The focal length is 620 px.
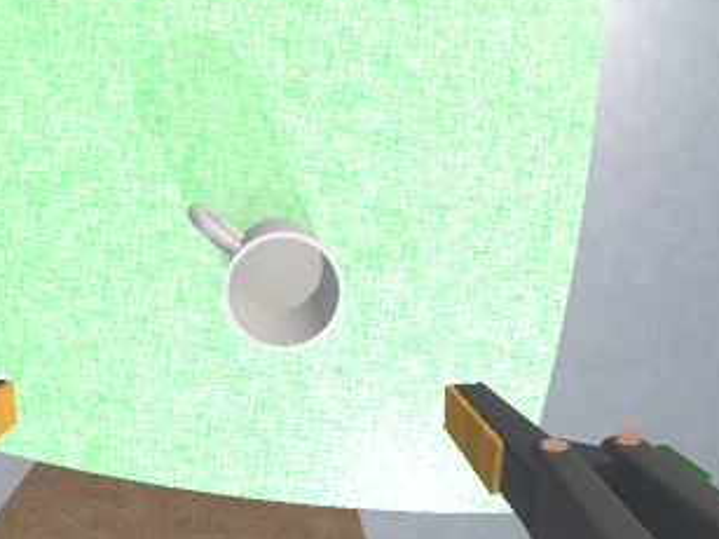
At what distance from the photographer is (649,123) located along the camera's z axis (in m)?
1.429

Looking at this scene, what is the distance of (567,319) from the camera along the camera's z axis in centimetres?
146.7

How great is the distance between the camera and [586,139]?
0.444 meters

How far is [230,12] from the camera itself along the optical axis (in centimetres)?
39.0

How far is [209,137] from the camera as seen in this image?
0.401 meters

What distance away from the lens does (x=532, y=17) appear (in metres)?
0.423
